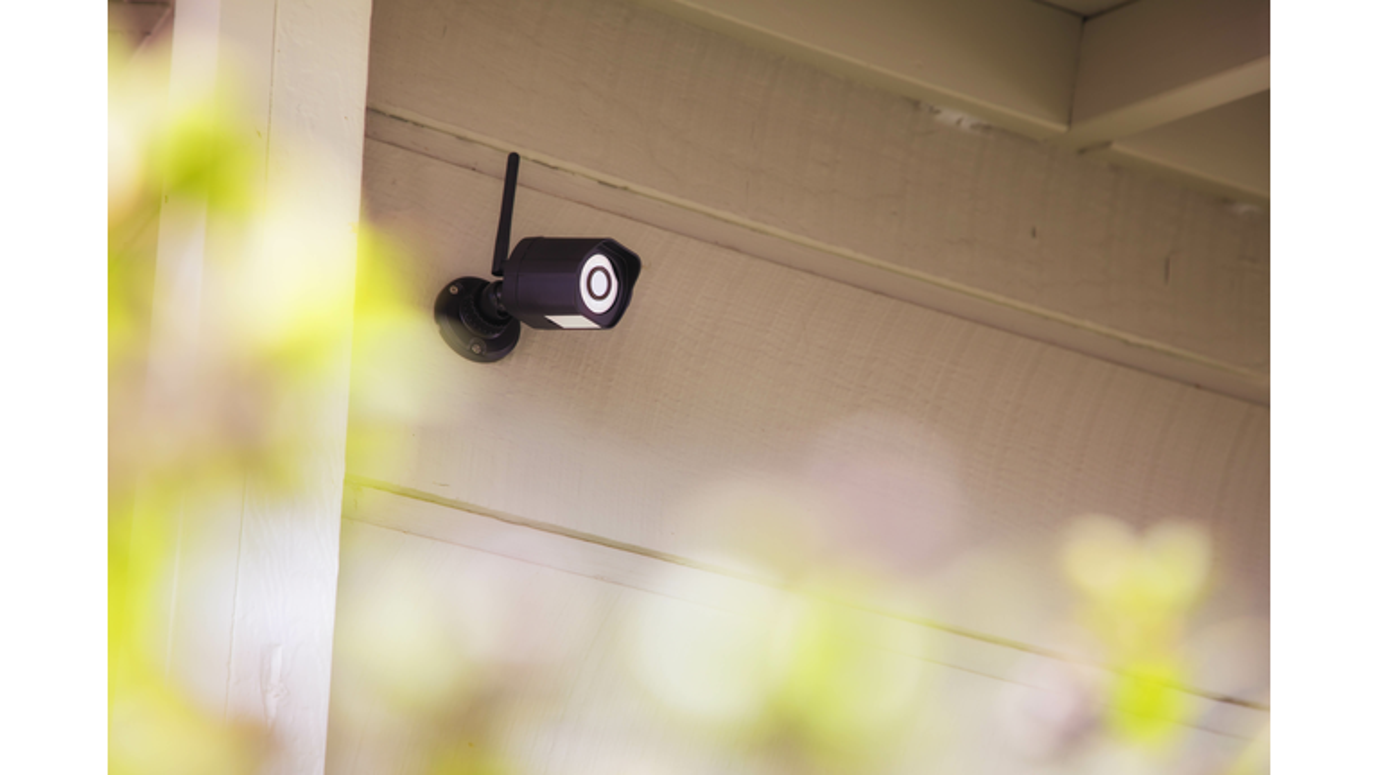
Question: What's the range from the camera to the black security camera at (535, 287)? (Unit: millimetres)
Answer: 1249mm

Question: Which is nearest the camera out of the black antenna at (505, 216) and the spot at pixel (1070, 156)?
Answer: The black antenna at (505, 216)

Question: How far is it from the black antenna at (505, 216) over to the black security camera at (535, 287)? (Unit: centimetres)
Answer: 10.0cm

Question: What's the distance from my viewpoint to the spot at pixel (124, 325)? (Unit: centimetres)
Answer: 122.4cm

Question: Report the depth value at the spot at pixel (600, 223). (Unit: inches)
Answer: 55.1in

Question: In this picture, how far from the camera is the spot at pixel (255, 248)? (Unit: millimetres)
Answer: 1176mm

